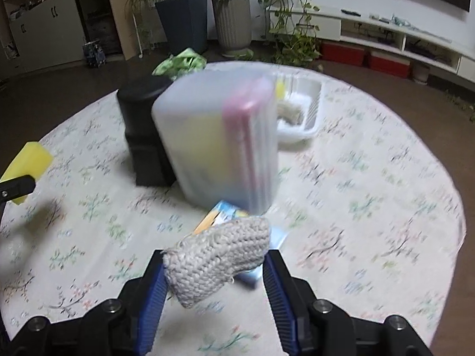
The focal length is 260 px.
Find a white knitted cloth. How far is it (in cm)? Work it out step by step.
Location: (204, 261)
Opposite edges: (169, 283), (268, 223)
Apparent span = √((268 - 169)² + (283 - 223)²) = 116 px
Actual span ≈ 5.1 cm
Distance from the camera = focal length × actual span / apparent span = 260 × 5.1 / 116 = 11.4 cm
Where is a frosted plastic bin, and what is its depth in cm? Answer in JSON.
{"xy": [215, 118], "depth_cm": 19.9}
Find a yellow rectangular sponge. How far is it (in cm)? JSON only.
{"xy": [33, 159], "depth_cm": 21.5}
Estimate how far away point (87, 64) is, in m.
2.45
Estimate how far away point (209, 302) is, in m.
0.21
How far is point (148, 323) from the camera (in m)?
0.08
